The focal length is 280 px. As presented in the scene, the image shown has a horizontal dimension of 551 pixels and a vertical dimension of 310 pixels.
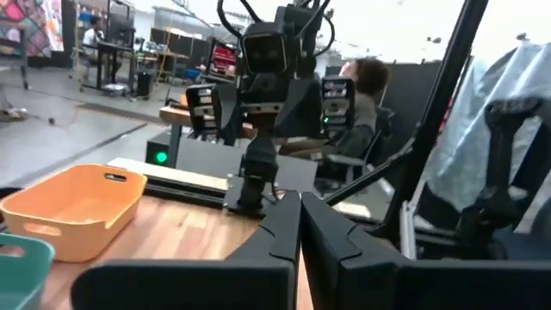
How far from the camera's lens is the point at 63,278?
0.389 metres

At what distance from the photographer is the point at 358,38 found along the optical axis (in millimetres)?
4649

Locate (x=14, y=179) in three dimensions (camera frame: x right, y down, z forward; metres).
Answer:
(-1.964, 0.167, 2.059)

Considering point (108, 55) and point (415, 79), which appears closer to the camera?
point (415, 79)

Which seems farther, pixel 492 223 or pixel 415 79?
pixel 415 79

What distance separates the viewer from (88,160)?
8.503 ft

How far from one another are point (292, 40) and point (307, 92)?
6.5 centimetres

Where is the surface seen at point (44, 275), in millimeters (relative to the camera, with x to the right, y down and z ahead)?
(-273, 139, 323)

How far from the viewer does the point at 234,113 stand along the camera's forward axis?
0.878 ft

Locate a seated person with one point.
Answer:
(362,95)

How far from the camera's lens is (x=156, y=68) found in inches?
204.50

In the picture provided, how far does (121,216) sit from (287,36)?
0.405 metres

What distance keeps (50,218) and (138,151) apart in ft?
9.288

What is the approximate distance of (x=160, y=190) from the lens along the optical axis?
2.156 feet

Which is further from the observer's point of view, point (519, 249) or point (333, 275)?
point (519, 249)

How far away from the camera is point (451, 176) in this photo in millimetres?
2393

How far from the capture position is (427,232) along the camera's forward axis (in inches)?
29.35

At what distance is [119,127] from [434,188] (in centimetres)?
380.0
